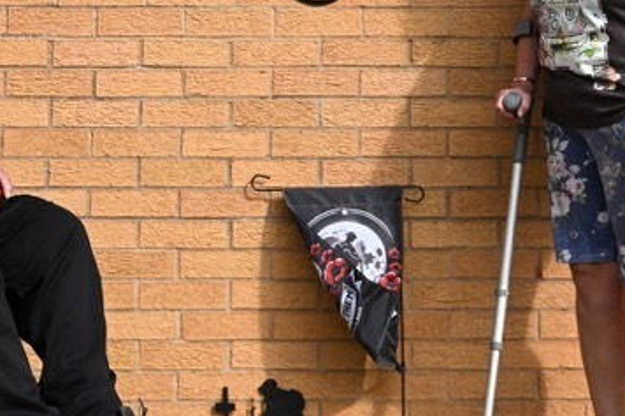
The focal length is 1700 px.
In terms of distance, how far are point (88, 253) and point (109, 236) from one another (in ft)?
2.67

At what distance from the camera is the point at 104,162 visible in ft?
18.1

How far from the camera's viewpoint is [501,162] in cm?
563

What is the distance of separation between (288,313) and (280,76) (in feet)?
2.55

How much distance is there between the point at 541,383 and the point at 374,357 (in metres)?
0.58

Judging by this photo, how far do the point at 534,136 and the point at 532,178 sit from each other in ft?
0.46

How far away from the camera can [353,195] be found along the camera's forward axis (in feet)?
18.2

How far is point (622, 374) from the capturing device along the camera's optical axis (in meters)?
5.43

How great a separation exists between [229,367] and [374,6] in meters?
1.28

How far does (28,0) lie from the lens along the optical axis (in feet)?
18.0

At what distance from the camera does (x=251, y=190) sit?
18.2 ft

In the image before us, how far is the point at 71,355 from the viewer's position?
4489 millimetres

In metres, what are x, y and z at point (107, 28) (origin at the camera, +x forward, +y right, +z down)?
(5.50, -0.67, -0.58)

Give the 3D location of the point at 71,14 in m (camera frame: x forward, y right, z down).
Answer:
(5.49, -0.79, -0.63)

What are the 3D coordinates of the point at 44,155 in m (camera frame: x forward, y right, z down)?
(5.49, -0.87, -0.17)

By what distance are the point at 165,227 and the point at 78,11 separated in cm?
76

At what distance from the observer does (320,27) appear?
18.3 ft

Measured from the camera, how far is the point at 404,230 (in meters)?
5.61
